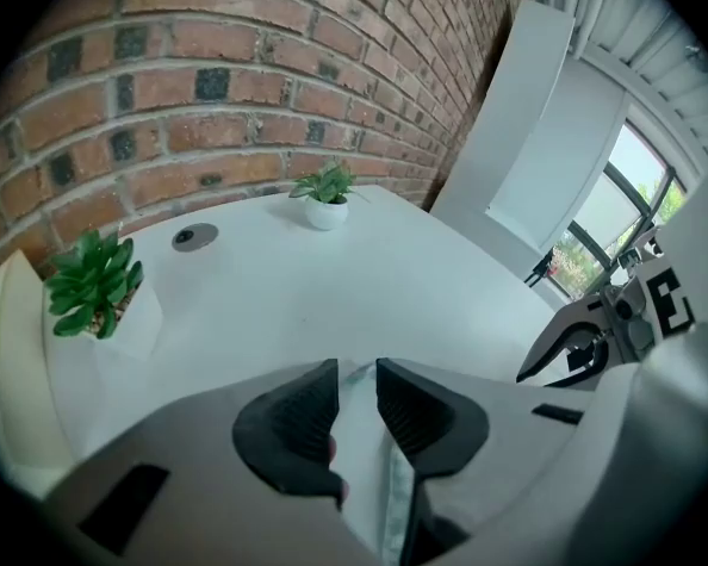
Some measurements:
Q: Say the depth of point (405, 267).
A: 24.3 cm.
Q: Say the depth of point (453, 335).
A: 18.2 cm.
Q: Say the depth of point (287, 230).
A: 23.1 cm.
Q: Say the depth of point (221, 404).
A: 9.8 cm.
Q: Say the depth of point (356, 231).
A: 27.3 cm.
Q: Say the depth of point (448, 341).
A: 17.5 cm.
